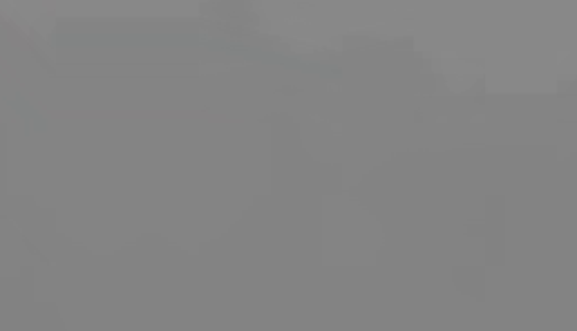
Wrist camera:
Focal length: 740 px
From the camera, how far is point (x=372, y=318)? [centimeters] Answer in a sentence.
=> Point (x=372, y=318) lies at roughly 66.1 cm from the camera.
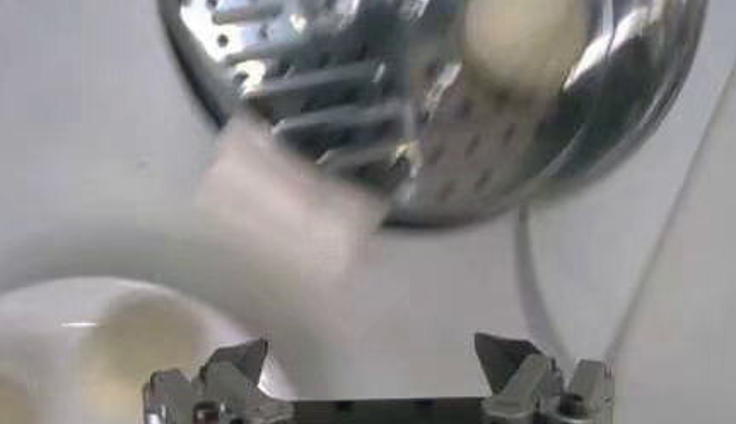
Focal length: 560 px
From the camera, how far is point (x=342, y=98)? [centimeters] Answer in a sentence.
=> Point (x=342, y=98) lies at roughly 34.1 cm from the camera.
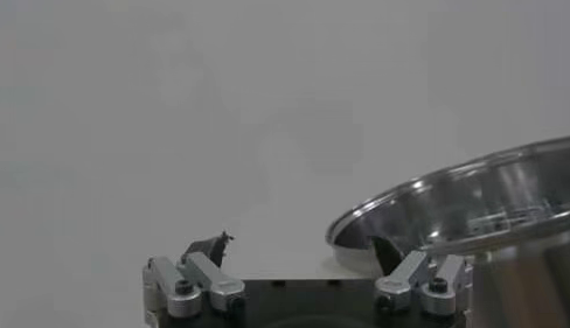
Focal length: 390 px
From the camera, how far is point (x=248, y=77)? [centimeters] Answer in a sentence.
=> Point (x=248, y=77) lies at roughly 67.0 cm from the camera.
